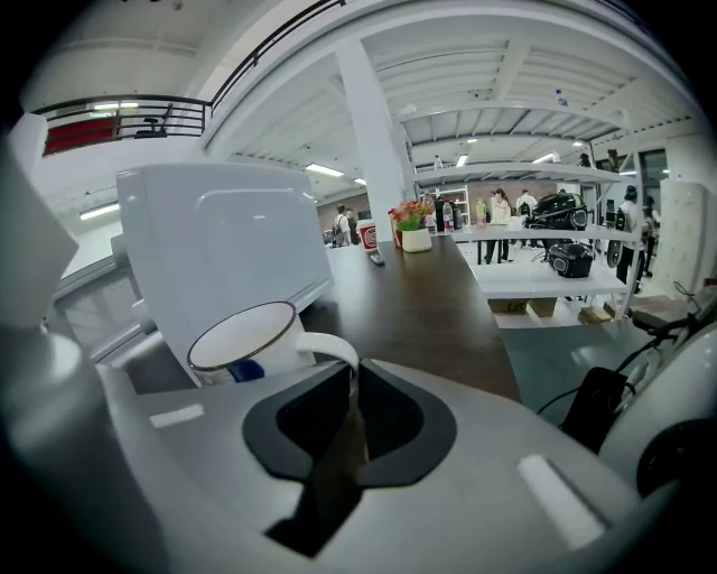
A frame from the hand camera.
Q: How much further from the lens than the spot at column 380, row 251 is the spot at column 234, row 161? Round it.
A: About 50 inches
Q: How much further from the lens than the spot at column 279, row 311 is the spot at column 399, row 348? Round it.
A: About 2 inches
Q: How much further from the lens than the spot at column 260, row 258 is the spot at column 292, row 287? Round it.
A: About 2 inches
